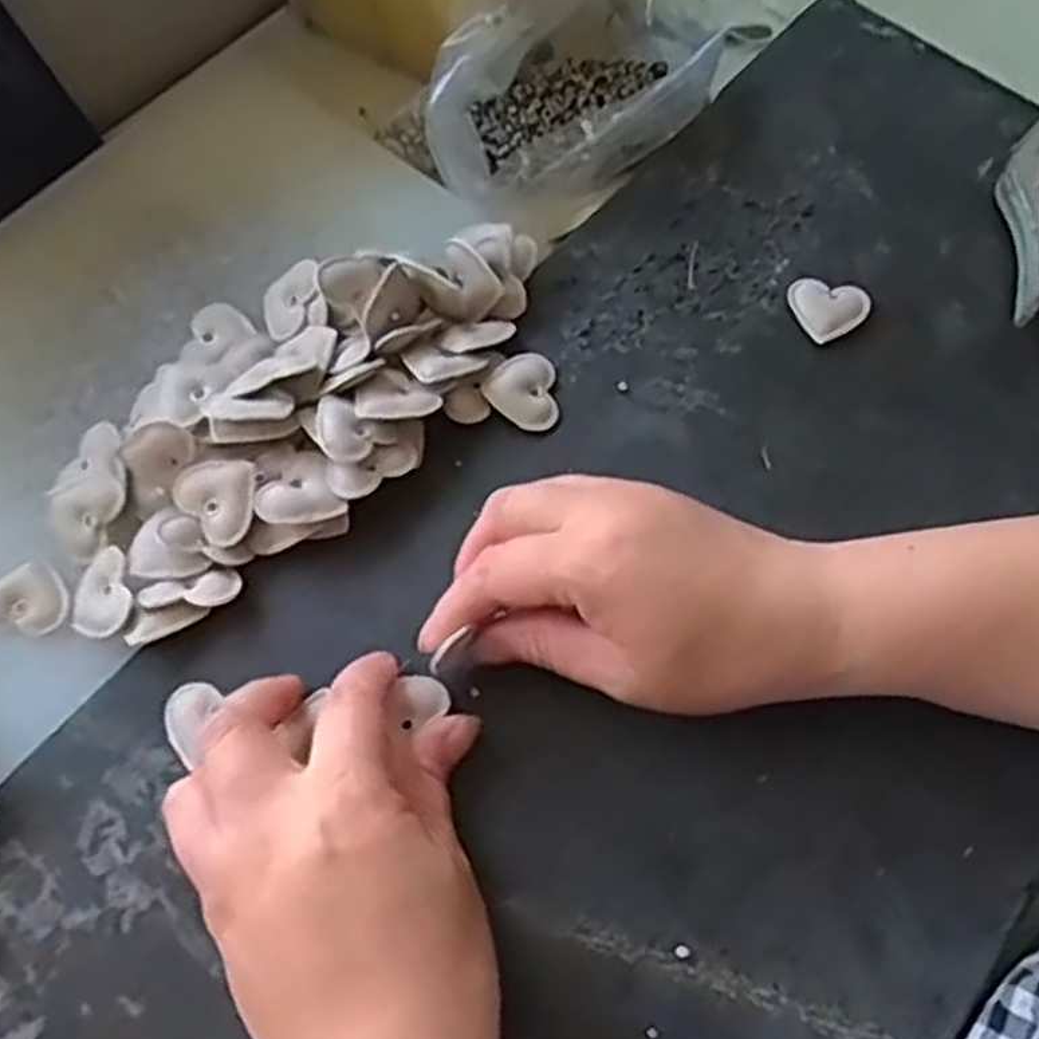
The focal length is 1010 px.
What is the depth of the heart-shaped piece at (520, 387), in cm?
40.8
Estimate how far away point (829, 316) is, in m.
0.43
